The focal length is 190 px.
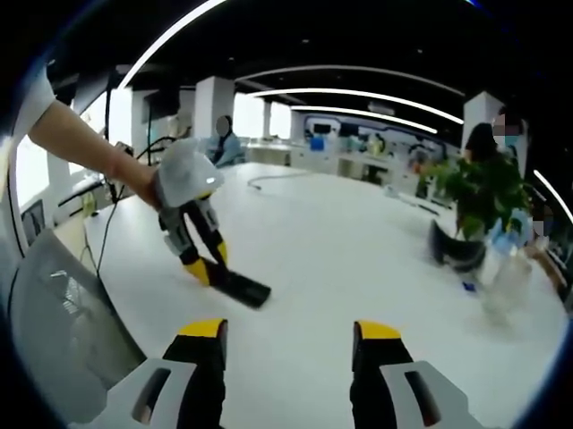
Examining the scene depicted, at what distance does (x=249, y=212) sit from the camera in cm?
52.5

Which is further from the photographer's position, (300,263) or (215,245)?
(300,263)

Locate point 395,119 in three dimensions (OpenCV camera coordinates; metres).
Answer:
(2.838, -2.916, 3.764)

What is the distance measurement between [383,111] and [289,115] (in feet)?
8.577

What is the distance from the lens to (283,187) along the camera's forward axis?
763 millimetres

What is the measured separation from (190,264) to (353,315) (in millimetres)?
241

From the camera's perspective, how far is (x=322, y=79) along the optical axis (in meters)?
3.115

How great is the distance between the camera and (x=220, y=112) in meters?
3.120

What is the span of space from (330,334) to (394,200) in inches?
29.64

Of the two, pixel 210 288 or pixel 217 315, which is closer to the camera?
pixel 217 315

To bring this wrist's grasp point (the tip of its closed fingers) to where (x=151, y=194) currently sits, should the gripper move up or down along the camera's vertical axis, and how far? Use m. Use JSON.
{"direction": "up", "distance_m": 0.102}

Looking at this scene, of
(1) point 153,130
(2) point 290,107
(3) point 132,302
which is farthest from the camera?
(2) point 290,107

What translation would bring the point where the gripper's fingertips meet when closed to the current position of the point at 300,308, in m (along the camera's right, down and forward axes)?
(0.007, 0.055, 0.121)

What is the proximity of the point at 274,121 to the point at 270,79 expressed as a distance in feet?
4.874

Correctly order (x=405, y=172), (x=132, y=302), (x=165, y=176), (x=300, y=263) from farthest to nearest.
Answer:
(x=405, y=172) → (x=300, y=263) → (x=132, y=302) → (x=165, y=176)

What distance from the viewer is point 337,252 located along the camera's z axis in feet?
1.241

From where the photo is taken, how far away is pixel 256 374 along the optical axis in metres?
0.158

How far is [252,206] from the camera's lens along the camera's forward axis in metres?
0.556

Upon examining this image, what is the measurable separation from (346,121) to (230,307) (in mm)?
5346

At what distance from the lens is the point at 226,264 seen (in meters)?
0.298

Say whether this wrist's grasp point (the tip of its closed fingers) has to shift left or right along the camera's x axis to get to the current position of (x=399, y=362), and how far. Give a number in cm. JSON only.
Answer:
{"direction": "right", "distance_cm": 3.9}

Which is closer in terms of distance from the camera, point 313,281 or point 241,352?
point 241,352

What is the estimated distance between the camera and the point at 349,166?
313.4cm

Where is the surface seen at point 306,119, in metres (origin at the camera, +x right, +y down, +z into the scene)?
(0.542, -3.105, 4.646)

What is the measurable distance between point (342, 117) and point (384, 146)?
1.525 metres

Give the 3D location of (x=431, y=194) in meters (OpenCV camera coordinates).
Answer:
(1.896, -0.467, 1.926)

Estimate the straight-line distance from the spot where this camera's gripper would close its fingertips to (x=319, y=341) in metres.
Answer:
0.114
